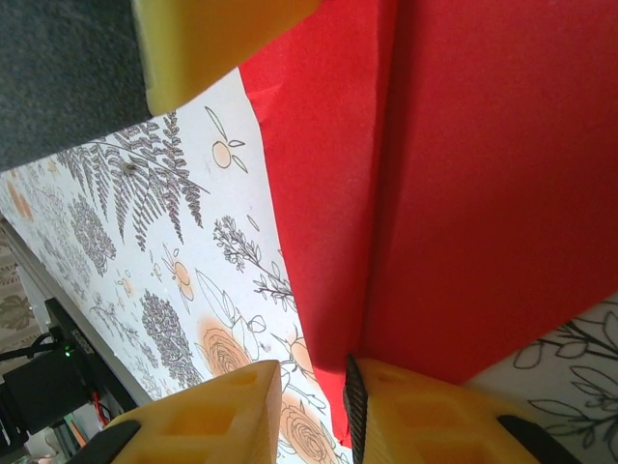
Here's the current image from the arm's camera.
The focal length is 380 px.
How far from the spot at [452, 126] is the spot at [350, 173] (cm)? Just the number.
2
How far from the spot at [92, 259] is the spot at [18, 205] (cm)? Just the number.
21
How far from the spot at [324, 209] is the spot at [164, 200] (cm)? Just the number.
8
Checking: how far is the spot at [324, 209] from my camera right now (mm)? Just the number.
85
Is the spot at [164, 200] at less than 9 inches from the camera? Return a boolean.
True
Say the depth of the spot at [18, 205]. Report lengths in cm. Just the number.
38
